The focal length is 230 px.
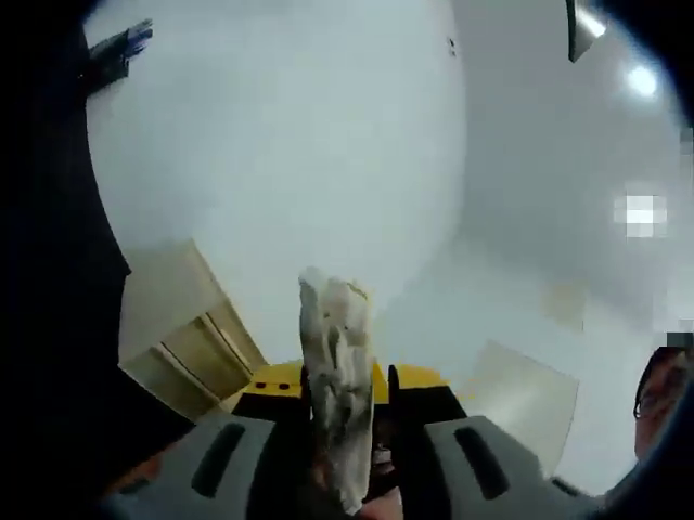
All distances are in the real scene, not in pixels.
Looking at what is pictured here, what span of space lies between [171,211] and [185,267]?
166 millimetres

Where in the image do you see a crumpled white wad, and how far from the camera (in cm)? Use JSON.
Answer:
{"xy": [338, 379], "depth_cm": 8.6}

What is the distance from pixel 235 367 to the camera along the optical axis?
0.729 feet

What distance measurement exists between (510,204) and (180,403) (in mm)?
1733

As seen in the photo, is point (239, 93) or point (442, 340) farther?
point (442, 340)

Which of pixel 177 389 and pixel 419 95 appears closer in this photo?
pixel 177 389

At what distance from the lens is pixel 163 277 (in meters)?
0.227

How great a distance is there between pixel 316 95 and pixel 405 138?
1.402ft

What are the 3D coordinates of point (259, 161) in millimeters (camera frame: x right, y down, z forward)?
(-189, -204, 420)

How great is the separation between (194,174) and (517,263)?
1.797 m

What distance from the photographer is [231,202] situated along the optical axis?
406 millimetres

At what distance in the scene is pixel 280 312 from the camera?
2.019 feet

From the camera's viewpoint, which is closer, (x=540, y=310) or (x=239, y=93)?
(x=239, y=93)

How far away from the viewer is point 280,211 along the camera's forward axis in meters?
0.505

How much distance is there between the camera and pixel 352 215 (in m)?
0.700

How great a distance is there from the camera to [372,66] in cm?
51.4

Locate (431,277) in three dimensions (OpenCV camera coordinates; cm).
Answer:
(47.8, 10.7, 131.1)

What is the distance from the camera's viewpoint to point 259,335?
58.2 centimetres
